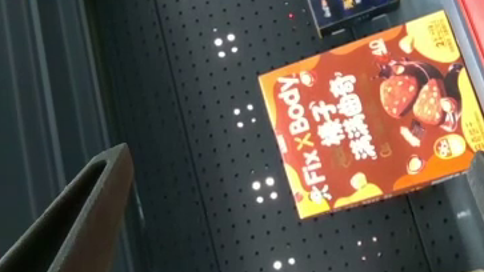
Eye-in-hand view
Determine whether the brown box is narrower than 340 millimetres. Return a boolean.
True
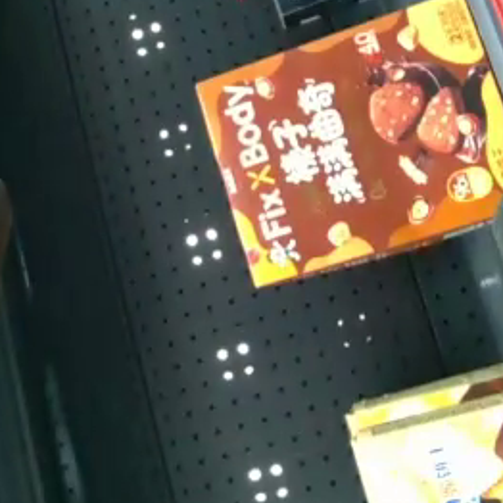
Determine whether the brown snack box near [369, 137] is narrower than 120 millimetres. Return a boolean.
False
